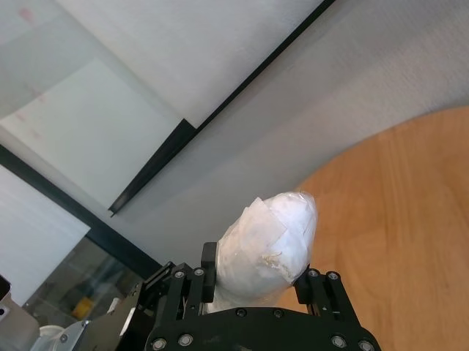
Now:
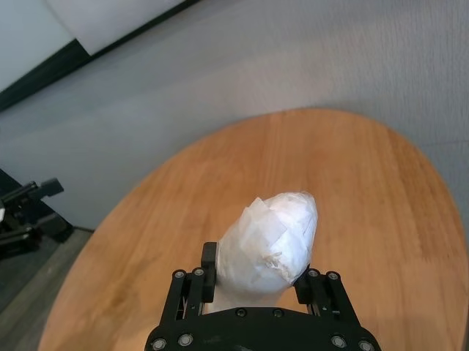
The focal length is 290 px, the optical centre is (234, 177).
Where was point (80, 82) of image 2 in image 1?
[190, 154]
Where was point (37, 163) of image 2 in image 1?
[161, 235]
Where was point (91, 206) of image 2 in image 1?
hidden
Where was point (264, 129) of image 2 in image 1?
[375, 151]
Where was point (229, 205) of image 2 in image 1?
[359, 233]
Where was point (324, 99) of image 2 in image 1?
[438, 101]
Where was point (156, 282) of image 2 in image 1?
hidden
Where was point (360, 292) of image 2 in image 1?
out of view
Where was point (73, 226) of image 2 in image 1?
hidden
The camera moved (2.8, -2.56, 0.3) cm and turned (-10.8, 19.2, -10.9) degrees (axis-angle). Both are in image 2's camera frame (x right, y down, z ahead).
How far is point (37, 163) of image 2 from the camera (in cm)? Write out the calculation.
In image 1: (161, 235)
Lens distortion: small
Corrected for the turn = (161, 235) rotated by (10.8, -19.2, 10.9) degrees = (40, 157)
Parallax in y = 157 - 163 = -6 px, too small to triangulate
Estimated depth ≈ 154.0 cm
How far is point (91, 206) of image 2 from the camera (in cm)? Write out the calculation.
In image 1: hidden, so can't triangulate
Estimated depth ≈ 172.0 cm
